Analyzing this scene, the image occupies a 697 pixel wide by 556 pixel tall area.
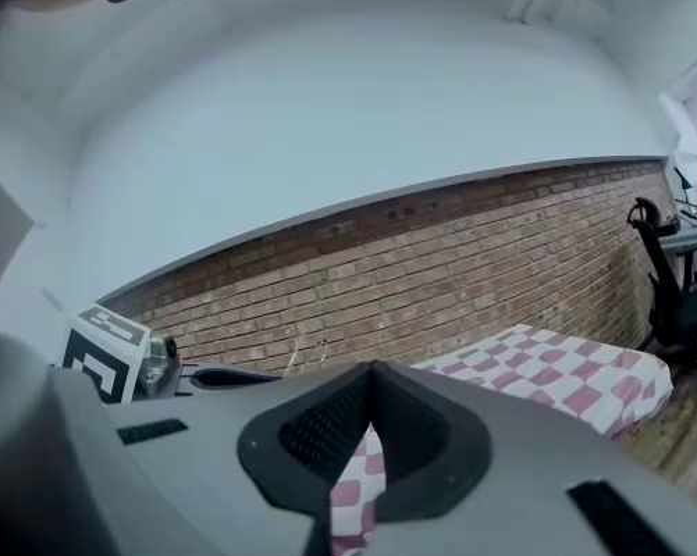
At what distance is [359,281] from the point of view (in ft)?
2.748

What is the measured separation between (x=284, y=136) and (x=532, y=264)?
47.97 inches

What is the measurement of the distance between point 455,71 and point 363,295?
1171 millimetres

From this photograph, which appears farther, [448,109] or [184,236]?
[184,236]

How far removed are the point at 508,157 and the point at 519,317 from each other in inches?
27.71

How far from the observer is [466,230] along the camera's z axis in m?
0.789

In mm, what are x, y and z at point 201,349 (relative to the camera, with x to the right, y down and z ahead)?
(-719, 352, 921)

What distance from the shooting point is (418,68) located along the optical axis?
684 millimetres

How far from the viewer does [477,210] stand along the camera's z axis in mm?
783

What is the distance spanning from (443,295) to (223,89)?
58.44 inches

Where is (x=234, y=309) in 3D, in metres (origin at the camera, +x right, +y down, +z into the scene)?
(-0.508, 0.143, 0.901)

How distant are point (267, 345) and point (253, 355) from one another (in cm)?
8.7

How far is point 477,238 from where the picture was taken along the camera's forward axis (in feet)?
2.564

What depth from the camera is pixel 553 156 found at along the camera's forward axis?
0.606m

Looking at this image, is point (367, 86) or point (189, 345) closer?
point (367, 86)

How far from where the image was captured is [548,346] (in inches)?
19.05

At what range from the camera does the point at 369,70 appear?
708mm

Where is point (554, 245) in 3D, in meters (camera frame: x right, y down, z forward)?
(0.991, -0.143, 0.728)

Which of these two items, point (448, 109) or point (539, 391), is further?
point (448, 109)

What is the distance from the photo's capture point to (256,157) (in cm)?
75.2

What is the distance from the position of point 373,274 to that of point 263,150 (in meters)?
0.674
